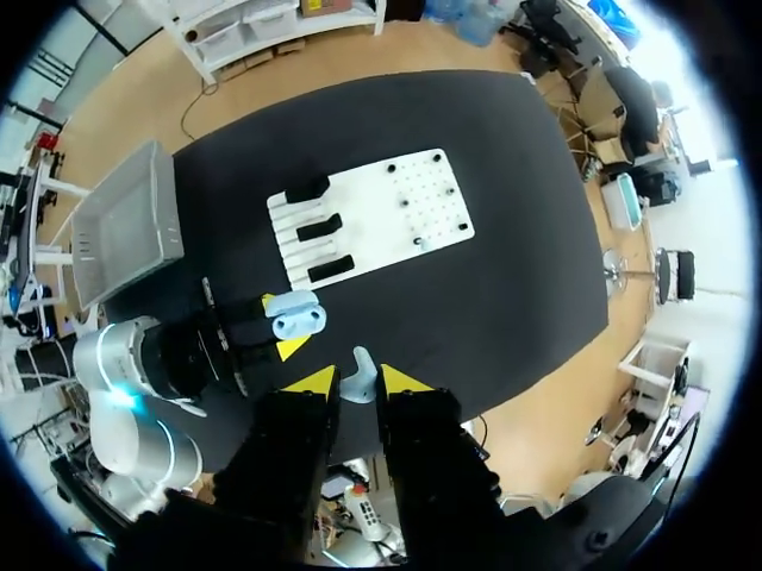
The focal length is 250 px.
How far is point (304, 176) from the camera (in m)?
0.367
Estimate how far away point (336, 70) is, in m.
1.083
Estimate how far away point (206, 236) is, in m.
0.362
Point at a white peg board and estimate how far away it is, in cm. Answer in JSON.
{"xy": [400, 205], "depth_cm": 36.8}
